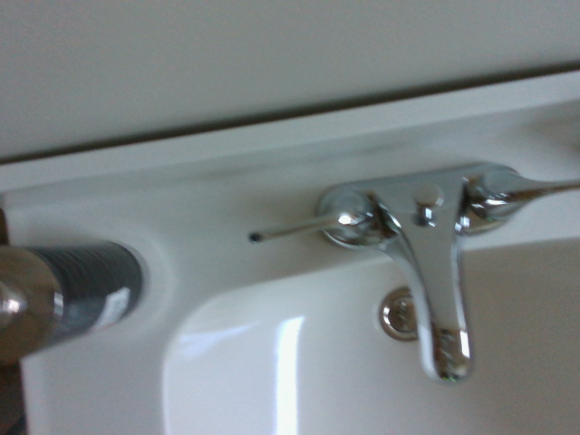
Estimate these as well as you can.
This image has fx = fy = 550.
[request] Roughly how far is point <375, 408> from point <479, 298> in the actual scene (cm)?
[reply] About 11.1 centimeters.
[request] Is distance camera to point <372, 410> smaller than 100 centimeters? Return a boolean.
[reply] True
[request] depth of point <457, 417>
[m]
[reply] About 0.405 meters.
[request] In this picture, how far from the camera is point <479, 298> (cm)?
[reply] About 40.6 centimeters.
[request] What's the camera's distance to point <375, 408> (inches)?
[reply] About 16.1 inches.
